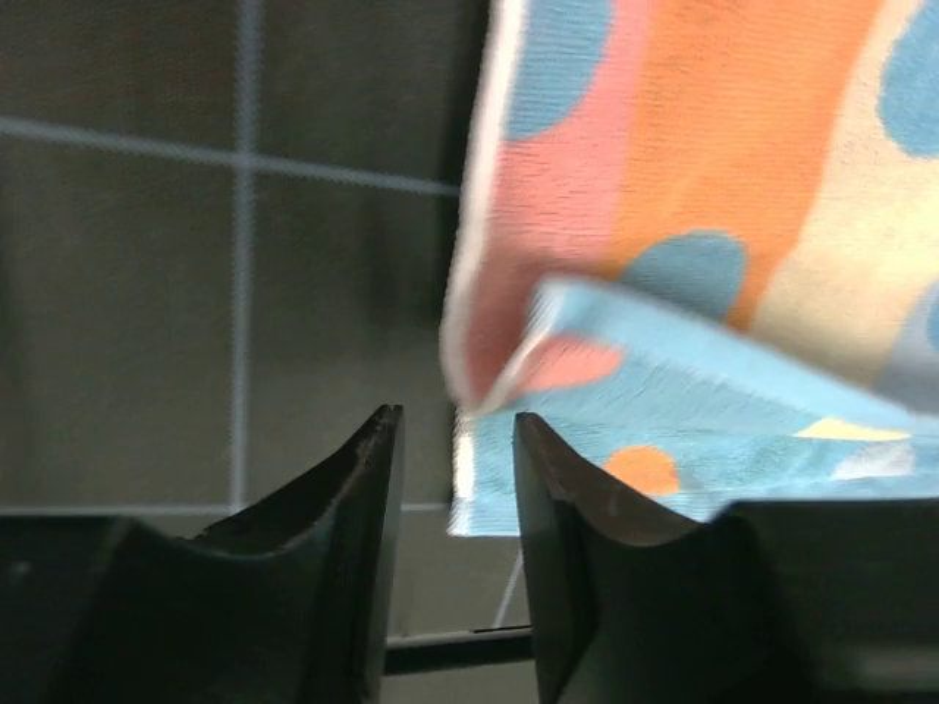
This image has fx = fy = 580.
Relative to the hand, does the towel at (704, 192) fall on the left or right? Right
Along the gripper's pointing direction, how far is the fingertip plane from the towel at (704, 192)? 54mm
